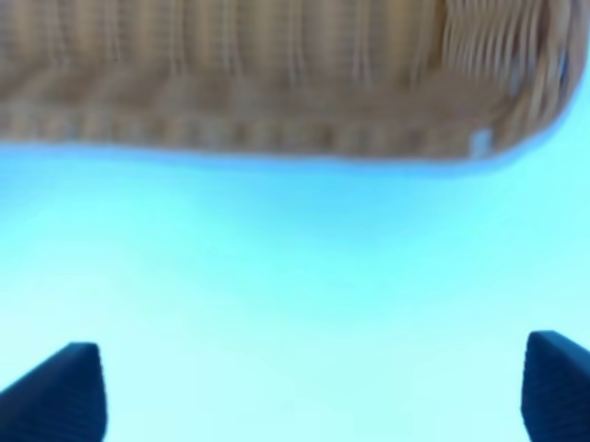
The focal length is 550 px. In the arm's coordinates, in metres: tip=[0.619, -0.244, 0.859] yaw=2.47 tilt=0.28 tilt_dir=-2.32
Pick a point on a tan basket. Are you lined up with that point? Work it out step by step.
Tan basket: pixel (378, 78)
Spot straight below the gripper: (297, 260)
Offset right in the image ≈ 0.035 m
Offset up in the image ≈ 0.079 m
Image right, in the arm's axes = (cos(yaw), sin(yaw)) = (cos(2.47), sin(2.47)) = (-0.783, 0.622)
Image up, in the arm's axes = (-sin(yaw), cos(yaw)) = (-0.622, -0.783)
Move = offset right × image right + offset up × image up = 0.035 × (-0.783, 0.622) + 0.079 × (-0.622, -0.783) = (-0.077, -0.040) m
Goal = tip + move = (0.619, -0.244) + (-0.077, -0.040) = (0.542, -0.284) m
Distance to move = √((-0.077)² + (-0.040)²) = 0.087 m
Lined up (within 0.02 m)? 0.087 ≥ 0.02, so no
